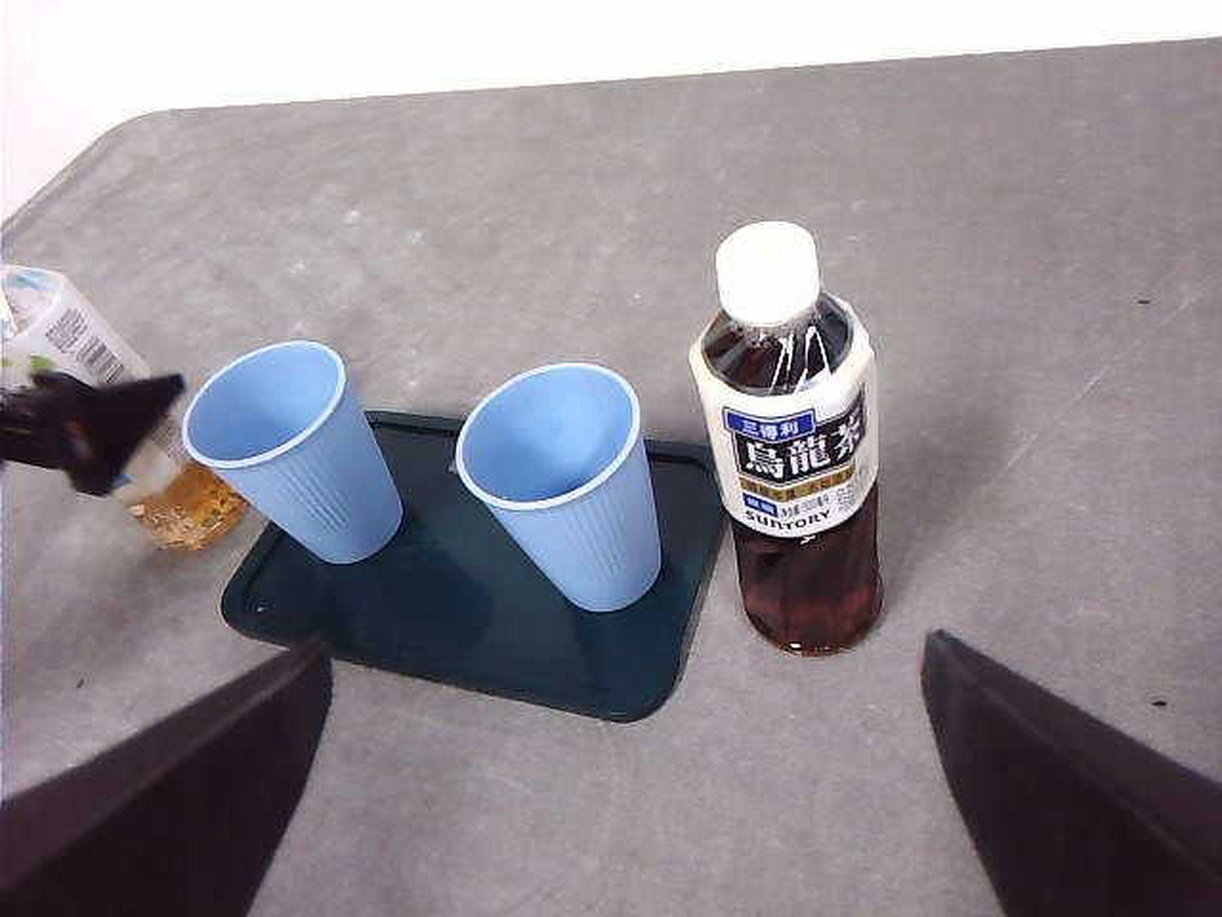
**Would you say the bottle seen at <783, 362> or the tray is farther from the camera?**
the tray

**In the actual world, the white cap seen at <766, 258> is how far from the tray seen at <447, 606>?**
27.1 cm

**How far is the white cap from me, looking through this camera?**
26.4 cm

